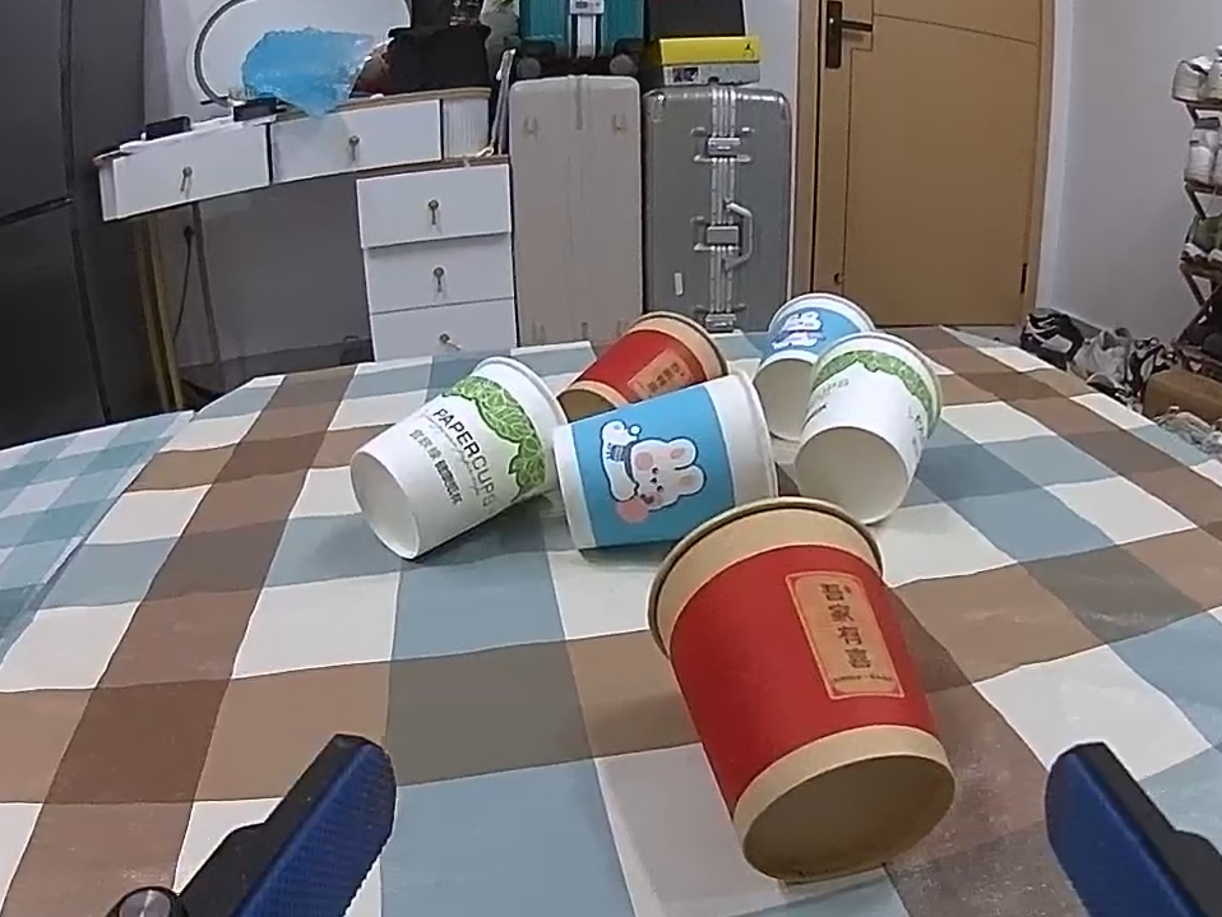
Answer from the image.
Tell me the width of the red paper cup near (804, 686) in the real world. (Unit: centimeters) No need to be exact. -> 6 centimetres
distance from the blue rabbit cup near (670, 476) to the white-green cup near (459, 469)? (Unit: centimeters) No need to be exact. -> 9 centimetres
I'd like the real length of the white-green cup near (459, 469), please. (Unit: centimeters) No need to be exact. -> 10 centimetres
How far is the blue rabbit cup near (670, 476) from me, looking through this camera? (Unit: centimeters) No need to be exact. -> 31 centimetres
